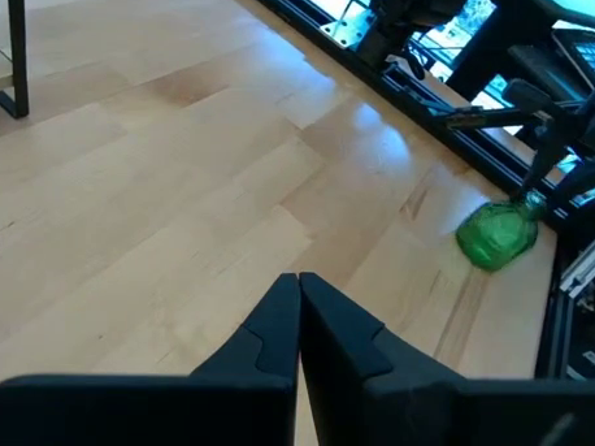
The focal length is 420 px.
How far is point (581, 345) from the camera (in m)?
0.606
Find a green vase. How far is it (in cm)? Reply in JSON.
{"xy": [499, 230], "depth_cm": 44.5}
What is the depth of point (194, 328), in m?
0.294
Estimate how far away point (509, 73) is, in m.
0.826
